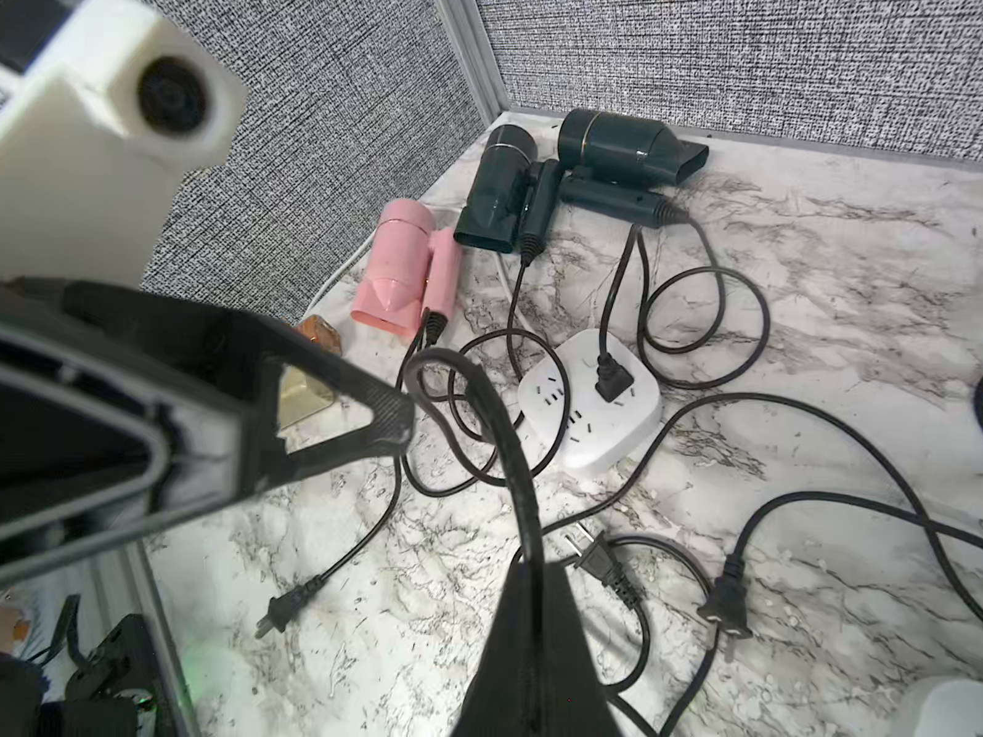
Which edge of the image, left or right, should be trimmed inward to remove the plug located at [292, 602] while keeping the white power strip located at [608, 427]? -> left
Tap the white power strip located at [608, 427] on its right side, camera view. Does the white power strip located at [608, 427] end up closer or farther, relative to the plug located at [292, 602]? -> closer
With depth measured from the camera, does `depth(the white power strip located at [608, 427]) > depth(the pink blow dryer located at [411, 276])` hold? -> no
